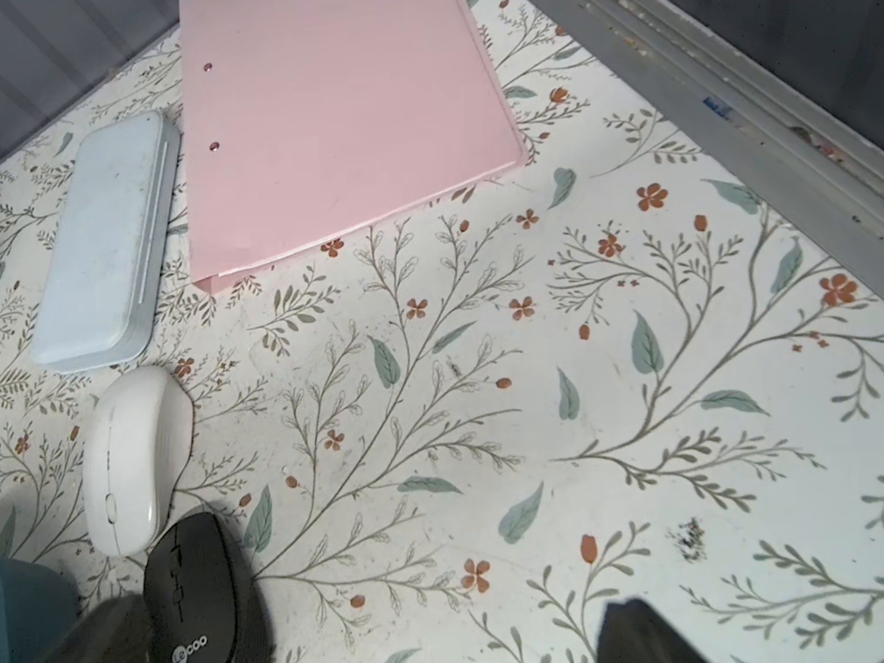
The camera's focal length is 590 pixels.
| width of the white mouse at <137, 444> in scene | 6.1cm |
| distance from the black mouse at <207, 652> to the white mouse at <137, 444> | 12.3cm |
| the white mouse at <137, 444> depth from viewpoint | 35.9cm |
